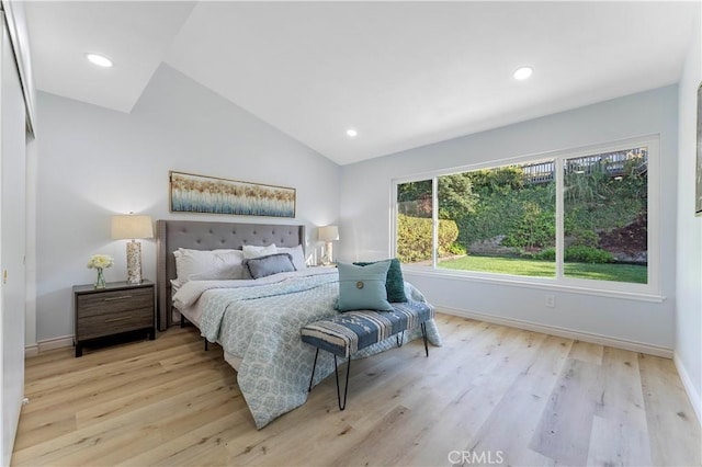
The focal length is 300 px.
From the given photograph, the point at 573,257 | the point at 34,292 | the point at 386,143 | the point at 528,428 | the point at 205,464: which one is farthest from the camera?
the point at 386,143

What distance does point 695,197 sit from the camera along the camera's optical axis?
1.96m

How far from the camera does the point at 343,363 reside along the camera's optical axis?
2521 millimetres

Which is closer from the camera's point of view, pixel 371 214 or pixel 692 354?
pixel 692 354

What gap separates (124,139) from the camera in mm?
3246

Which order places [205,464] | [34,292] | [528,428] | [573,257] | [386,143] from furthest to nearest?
1. [386,143]
2. [573,257]
3. [34,292]
4. [528,428]
5. [205,464]

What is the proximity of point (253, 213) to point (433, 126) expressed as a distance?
8.81 feet

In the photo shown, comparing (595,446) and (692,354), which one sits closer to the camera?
(595,446)

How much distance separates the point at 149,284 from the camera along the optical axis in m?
3.03

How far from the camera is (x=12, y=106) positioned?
1412 mm

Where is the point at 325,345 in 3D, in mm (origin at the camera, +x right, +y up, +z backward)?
(-164, -717, -1917)

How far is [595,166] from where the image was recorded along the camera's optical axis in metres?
3.13

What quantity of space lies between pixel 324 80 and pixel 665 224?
11.5 ft

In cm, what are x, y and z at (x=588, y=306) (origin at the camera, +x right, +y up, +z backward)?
(241, -74, -306)

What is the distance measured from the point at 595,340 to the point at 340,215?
3.88m

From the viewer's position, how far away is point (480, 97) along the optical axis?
3.10 m

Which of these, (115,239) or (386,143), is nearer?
(115,239)

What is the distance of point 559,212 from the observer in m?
3.31

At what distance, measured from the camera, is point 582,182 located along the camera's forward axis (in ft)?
10.5

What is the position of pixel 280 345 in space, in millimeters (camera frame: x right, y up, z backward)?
(-458, -728, -1946)

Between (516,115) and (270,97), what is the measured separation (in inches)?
114

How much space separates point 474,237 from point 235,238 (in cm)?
320

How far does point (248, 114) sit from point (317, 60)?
1.69m
